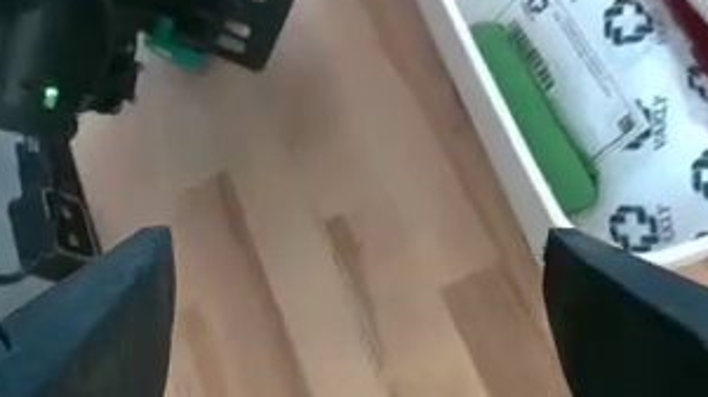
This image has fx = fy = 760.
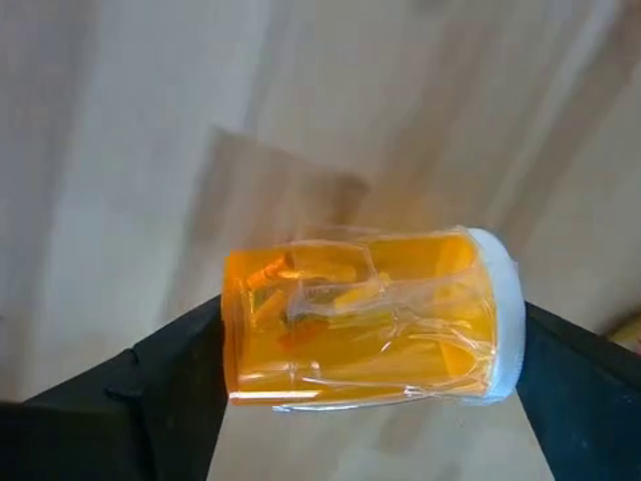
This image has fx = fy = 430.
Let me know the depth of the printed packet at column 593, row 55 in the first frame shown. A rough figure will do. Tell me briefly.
The depth is 362 mm.

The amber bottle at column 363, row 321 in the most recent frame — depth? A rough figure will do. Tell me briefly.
About 88 mm from the camera.

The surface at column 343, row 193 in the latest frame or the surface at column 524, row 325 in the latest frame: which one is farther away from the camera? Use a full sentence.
The more distant is the surface at column 343, row 193 in the latest frame.

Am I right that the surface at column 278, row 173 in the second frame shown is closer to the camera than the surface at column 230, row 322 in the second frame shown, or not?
nope

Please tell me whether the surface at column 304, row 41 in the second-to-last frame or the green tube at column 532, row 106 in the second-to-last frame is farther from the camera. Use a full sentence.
The farther one is the surface at column 304, row 41 in the second-to-last frame.

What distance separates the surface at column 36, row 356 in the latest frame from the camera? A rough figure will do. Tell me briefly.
130 mm from the camera.

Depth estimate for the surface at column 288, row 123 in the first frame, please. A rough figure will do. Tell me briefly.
481 mm.

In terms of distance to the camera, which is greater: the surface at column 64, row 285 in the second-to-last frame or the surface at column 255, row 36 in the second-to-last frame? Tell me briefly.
The surface at column 255, row 36 in the second-to-last frame.

